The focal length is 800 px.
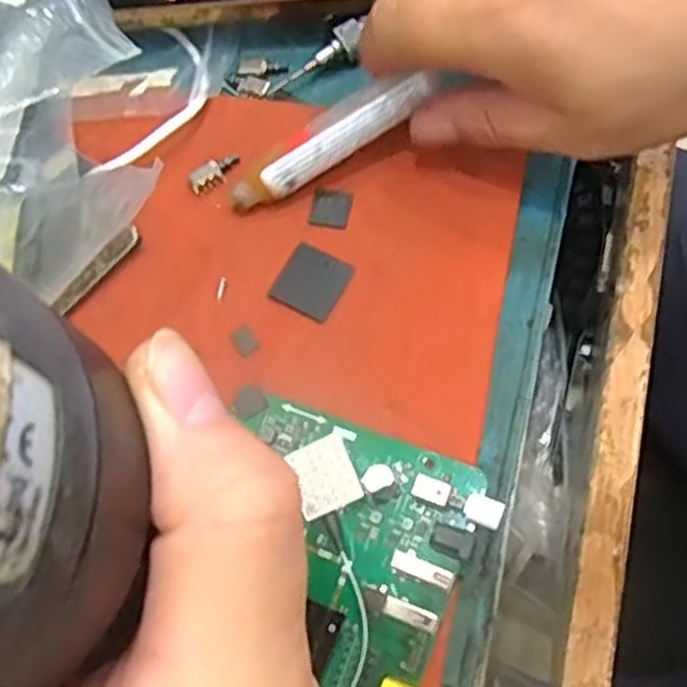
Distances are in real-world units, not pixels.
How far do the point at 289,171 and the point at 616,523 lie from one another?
178 mm

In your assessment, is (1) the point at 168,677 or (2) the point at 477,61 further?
(2) the point at 477,61

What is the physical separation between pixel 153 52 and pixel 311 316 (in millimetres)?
148

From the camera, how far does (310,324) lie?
298 mm

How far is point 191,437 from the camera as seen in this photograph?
125 millimetres

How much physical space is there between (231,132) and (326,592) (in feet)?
0.604

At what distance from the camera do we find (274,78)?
0.343m

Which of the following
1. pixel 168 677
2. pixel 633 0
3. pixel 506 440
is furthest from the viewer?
pixel 506 440

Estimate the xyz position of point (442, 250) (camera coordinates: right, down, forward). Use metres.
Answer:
(0.037, -0.035, 0.296)

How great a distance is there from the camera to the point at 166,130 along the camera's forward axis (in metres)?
0.326

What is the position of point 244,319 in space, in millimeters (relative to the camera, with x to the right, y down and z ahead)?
(-37, -9, 302)

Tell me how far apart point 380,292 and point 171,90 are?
0.433 feet

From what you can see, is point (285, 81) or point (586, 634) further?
point (285, 81)

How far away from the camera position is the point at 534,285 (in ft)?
0.962

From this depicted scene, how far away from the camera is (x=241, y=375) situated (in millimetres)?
295

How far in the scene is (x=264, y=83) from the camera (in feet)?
1.116

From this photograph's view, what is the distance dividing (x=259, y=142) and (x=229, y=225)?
38mm

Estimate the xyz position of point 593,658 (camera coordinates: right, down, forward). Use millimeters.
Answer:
(88, 110, 281)

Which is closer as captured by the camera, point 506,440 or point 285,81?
point 506,440

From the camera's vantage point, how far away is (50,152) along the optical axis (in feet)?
1.074

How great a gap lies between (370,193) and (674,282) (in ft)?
0.841

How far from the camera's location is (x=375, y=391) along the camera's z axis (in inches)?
11.26

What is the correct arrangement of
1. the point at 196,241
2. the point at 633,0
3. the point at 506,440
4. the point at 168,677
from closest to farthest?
the point at 168,677 < the point at 633,0 < the point at 506,440 < the point at 196,241
